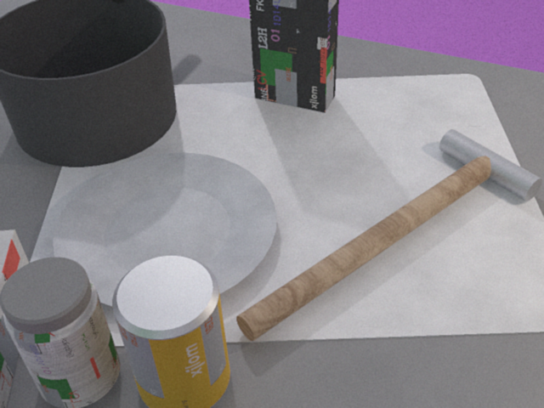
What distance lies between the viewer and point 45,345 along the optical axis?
17.65 inches

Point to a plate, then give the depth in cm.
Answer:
(167, 218), 65.8 cm

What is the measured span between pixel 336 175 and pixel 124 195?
0.22 metres

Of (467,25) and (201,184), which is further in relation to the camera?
(467,25)

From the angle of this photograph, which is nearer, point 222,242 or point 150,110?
point 222,242

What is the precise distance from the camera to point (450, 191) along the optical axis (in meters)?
0.65

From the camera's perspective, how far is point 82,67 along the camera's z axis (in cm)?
85.4

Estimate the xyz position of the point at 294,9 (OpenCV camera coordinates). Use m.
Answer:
(0.024, -0.211, 0.712)

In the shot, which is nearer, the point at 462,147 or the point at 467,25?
the point at 462,147

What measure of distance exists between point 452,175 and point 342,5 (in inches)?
69.54

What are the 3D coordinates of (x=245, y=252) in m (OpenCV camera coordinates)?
(-0.025, 0.045, 0.610)

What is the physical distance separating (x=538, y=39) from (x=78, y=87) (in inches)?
71.28

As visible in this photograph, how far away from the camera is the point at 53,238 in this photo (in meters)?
0.63

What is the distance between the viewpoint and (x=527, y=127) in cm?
75.6

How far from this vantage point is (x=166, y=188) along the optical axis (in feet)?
2.27

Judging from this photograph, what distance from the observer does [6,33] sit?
2.488 feet

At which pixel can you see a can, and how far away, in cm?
(173, 332), 43.0 cm

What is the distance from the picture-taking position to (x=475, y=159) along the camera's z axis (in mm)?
680

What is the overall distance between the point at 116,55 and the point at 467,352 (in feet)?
1.87
